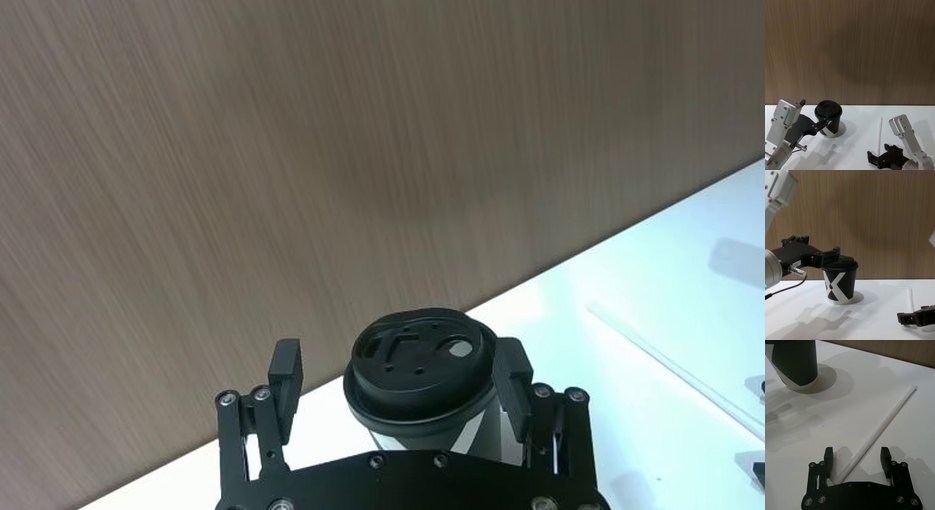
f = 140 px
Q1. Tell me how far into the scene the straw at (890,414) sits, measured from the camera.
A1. 8.8 inches

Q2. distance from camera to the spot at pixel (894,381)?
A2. 10.5 inches

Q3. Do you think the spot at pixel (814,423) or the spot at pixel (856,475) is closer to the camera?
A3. the spot at pixel (856,475)

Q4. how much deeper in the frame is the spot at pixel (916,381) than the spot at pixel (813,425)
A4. 2.3 inches

